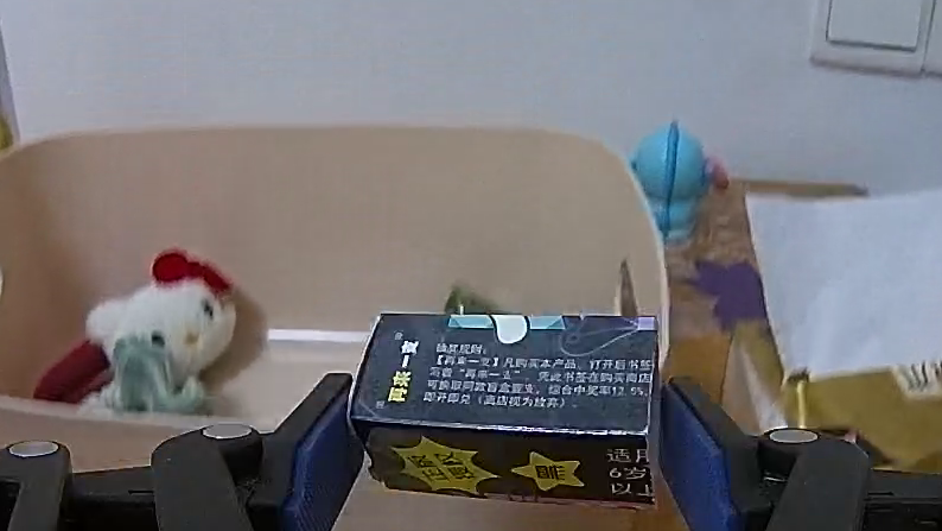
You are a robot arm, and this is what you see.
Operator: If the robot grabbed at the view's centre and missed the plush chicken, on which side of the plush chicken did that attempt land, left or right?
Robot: right
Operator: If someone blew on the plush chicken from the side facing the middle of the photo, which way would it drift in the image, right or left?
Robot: left
